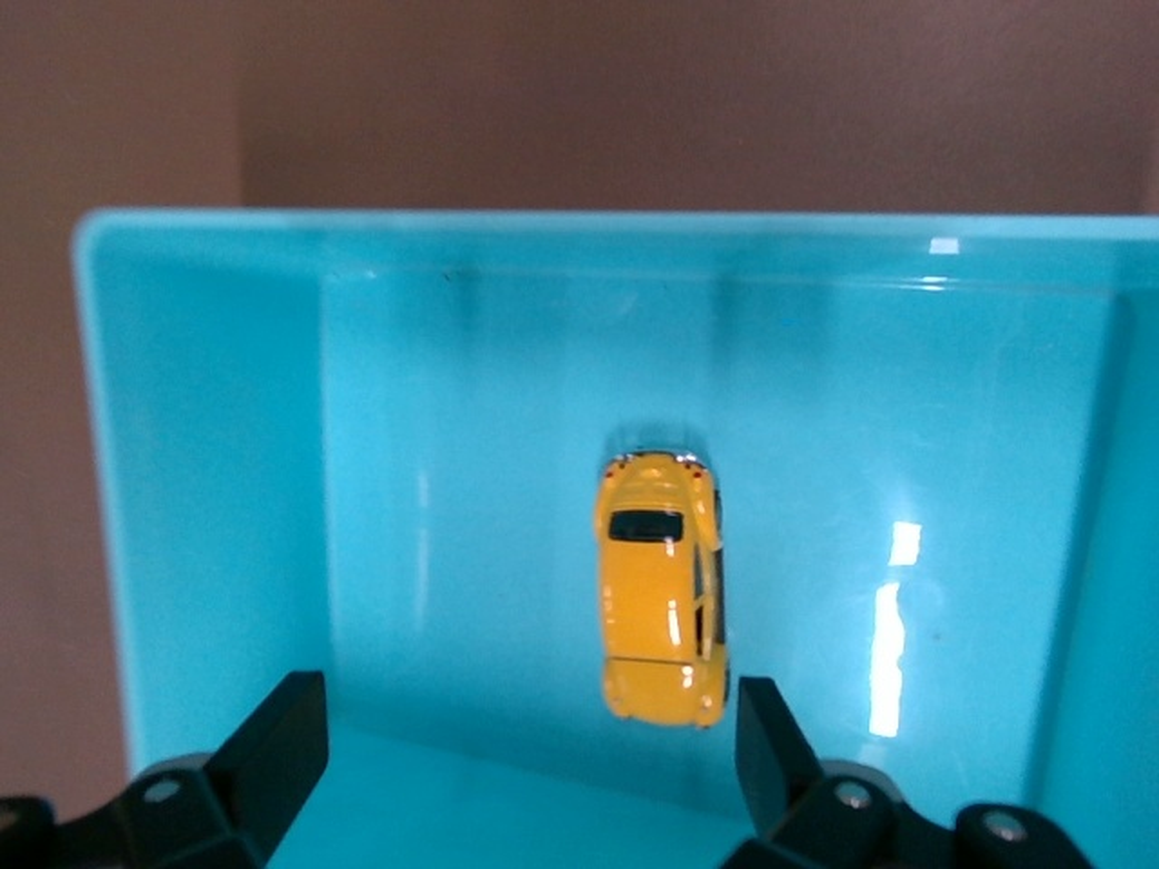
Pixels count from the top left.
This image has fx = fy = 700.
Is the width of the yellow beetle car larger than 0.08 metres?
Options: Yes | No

No

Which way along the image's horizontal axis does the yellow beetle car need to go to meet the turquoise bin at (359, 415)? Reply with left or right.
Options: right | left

left

